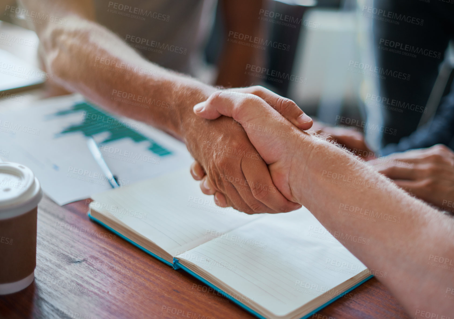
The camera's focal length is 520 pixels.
gripper opening for the pen: 1.0 centimeters
the lined notebook page at column 277, row 260 len: 18.9 centimeters
depth reading for the lined notebook page at column 277, row 260: 52.8 centimeters
the pen camera distance: 68.4 centimeters
